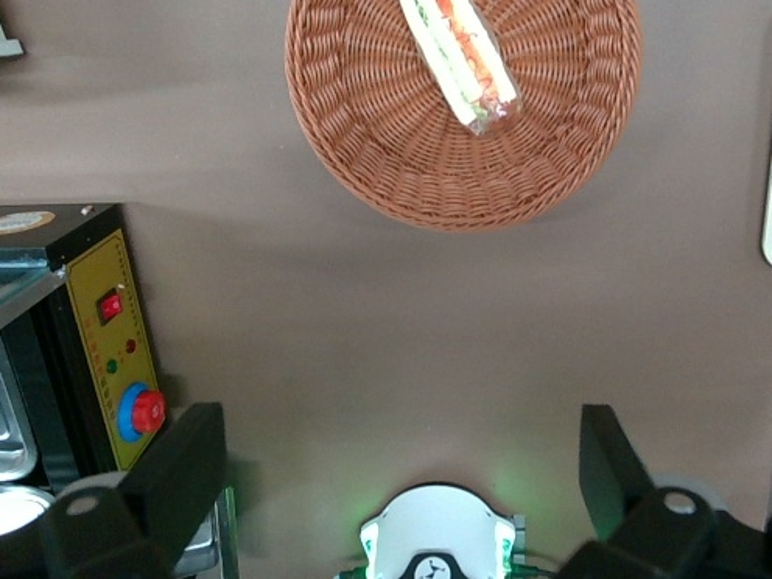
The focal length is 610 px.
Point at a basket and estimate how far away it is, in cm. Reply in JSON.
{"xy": [357, 136], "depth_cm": 55.4}
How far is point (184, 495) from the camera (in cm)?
12.6
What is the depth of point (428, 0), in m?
0.477
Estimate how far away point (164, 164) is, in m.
0.590
